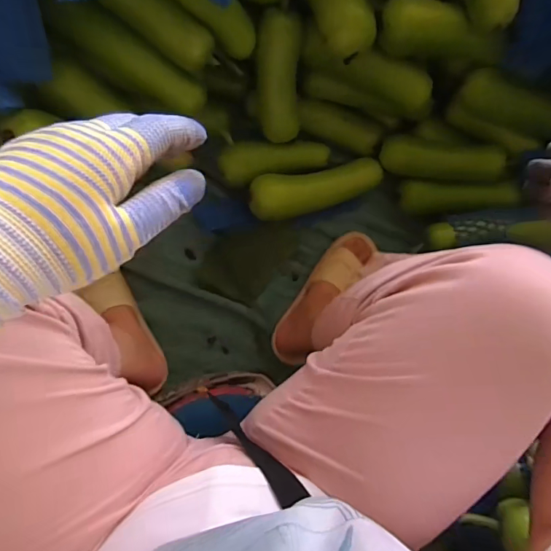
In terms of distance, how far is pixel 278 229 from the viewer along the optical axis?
28.10 inches

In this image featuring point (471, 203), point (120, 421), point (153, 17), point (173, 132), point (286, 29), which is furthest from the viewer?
point (471, 203)

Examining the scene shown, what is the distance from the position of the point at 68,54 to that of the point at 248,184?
0.940ft

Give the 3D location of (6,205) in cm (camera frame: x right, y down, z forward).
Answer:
(-11.6, -3.1, 19.1)

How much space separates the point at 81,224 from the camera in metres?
0.198

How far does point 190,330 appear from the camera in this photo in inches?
28.14

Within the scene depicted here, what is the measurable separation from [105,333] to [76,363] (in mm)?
114

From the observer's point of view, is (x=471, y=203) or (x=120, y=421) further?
(x=471, y=203)

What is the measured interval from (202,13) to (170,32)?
49 millimetres

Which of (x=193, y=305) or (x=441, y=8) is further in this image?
(x=193, y=305)

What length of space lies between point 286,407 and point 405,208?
1.486ft

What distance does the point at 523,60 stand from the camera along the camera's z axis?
1.809 ft

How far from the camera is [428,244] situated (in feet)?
2.233

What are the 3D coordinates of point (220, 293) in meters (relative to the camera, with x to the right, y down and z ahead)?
(-0.091, 0.030, 0.720)

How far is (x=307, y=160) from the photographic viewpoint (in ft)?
2.313

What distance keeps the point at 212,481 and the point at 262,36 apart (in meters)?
0.549

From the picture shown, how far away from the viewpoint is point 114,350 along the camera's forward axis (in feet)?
1.644

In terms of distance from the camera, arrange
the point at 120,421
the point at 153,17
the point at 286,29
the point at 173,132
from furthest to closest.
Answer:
the point at 286,29
the point at 153,17
the point at 120,421
the point at 173,132

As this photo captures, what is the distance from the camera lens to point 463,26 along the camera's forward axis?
550mm

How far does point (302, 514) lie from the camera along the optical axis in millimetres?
289

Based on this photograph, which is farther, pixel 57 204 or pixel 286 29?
pixel 286 29

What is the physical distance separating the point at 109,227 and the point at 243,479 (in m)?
0.249

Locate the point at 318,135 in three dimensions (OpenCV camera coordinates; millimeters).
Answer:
(71, -227, 692)
